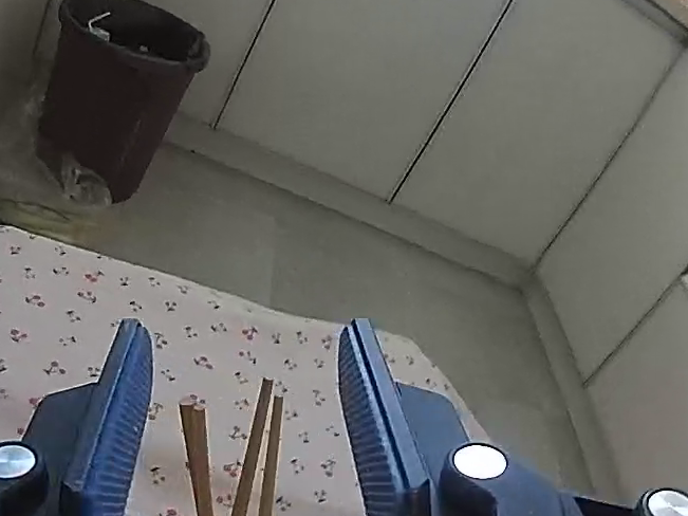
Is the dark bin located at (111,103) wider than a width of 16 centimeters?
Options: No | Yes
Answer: Yes
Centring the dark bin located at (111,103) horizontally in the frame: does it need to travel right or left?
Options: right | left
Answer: right
